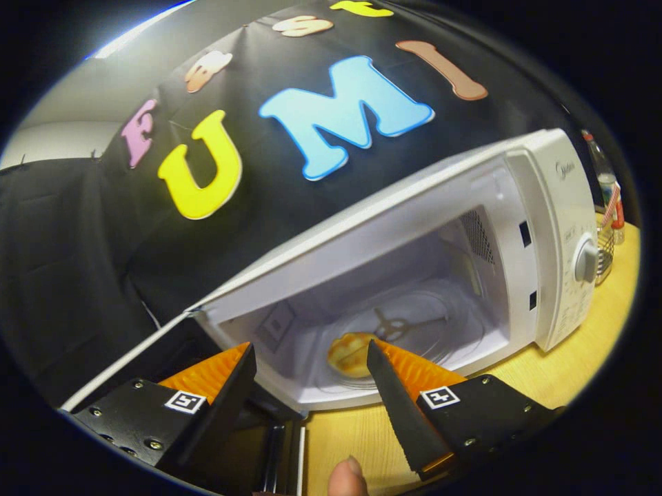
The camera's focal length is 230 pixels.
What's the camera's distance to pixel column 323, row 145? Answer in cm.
approx. 45.3 cm
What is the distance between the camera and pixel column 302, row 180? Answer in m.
approx. 0.482 m
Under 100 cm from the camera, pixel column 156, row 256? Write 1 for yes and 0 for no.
1
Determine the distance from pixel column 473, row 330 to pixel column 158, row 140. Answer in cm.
approx. 100.5 cm
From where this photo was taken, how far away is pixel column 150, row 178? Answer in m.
approx. 0.552 m
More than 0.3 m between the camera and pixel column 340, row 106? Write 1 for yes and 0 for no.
1
